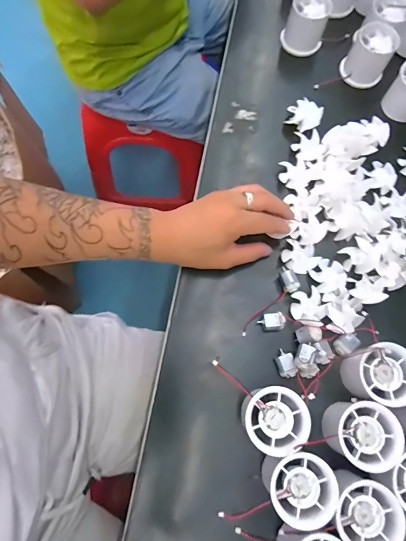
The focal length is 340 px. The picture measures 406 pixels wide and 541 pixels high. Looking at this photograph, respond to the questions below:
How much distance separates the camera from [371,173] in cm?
42.5

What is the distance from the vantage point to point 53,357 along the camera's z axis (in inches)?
16.46

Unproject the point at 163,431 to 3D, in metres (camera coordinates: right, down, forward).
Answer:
(-0.040, 0.164, 0.349)

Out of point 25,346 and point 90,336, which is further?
point 90,336

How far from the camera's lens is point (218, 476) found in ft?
1.099

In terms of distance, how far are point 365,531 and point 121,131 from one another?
0.832 metres

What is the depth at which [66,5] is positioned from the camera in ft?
1.763

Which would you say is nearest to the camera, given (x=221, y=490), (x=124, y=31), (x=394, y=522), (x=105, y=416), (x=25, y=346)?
(x=394, y=522)

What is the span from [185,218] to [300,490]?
27.2 cm

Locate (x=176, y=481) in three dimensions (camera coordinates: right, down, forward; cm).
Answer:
(-2.5, 20.4, 33.3)

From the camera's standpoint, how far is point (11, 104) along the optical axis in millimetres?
833

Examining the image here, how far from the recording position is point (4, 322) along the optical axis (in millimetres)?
405

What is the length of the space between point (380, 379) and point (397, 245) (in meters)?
0.149

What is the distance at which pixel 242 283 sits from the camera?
400 mm

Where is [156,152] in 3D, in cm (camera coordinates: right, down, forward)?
(-15.6, -39.5, 114.8)

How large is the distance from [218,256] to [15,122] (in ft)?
2.606

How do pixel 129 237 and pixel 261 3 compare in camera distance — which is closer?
pixel 129 237

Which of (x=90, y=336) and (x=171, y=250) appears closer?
(x=171, y=250)

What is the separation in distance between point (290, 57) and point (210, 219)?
1.033 ft

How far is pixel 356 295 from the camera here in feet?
1.247

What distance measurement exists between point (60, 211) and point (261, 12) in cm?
43.2

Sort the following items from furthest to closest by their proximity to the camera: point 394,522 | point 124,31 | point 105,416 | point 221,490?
point 124,31
point 105,416
point 221,490
point 394,522

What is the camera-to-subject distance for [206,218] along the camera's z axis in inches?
13.65
